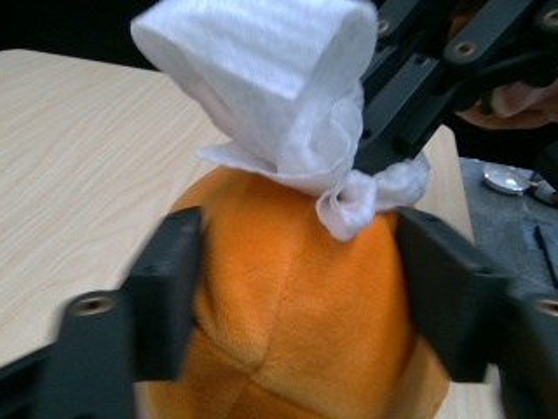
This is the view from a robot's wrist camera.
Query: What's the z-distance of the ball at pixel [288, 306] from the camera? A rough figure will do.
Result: Its depth is about 3 inches.
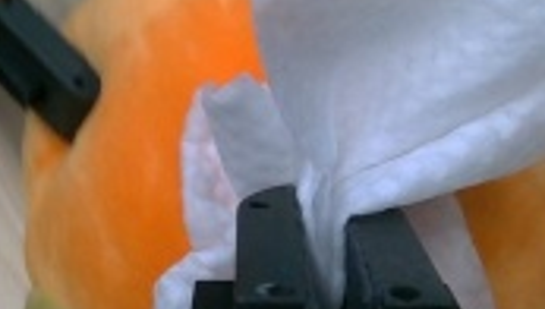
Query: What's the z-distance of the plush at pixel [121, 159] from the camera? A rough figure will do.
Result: Its depth is about 5 inches.
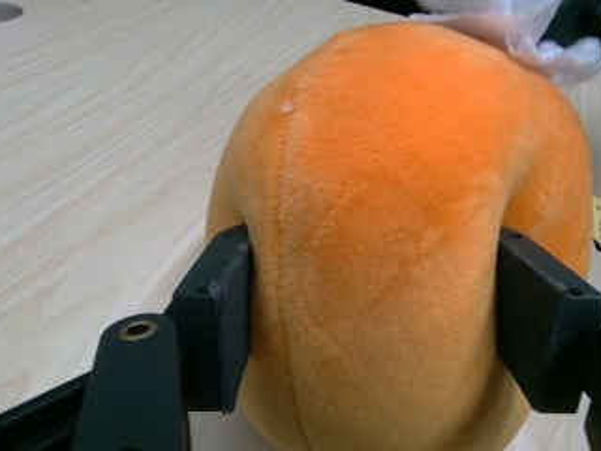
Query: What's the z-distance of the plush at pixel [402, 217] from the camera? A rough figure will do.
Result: Its depth is about 3 inches.
